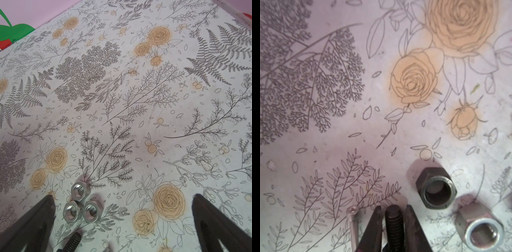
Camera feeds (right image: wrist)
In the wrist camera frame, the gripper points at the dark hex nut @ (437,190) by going up.
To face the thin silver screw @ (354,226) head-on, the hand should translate 28 mm left and 10 mm down.
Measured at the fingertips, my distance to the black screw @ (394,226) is 12 mm.
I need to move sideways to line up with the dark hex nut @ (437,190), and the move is 26 mm right.
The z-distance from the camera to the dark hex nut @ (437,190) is 89 mm.
